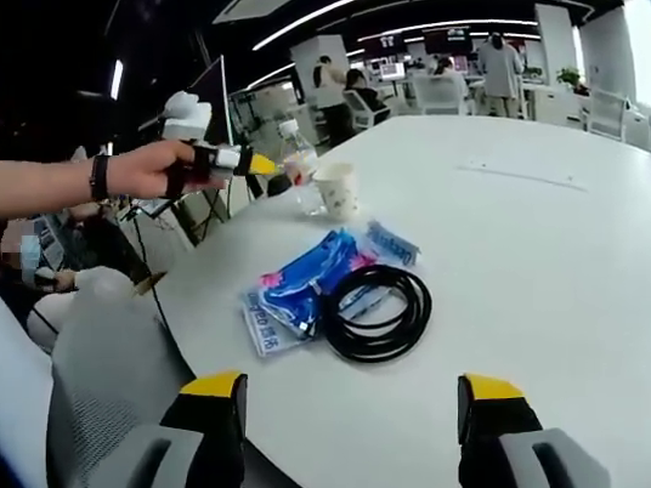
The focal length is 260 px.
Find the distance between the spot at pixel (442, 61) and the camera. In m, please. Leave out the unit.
2.098
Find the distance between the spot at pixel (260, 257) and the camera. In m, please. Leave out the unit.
0.413
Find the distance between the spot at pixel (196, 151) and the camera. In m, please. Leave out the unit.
0.293
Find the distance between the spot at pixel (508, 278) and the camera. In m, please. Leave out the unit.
0.227
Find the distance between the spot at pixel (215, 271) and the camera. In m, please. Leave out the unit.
0.429
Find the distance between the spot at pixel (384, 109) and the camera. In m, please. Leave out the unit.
2.562
